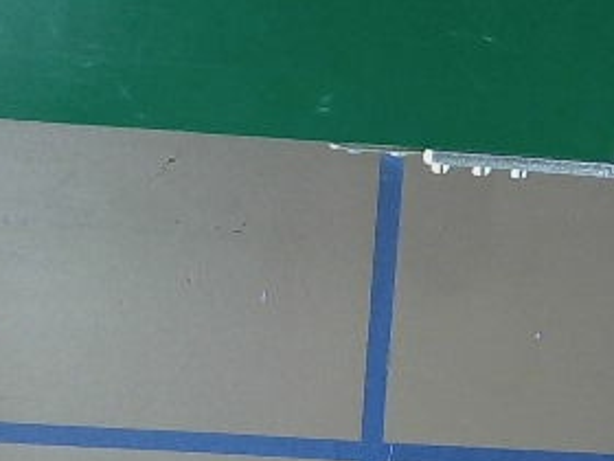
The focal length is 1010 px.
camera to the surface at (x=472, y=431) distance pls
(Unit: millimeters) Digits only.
455
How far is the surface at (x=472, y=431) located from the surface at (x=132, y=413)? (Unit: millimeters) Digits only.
153
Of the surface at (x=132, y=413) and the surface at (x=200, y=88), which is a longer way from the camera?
surface at (x=132, y=413)
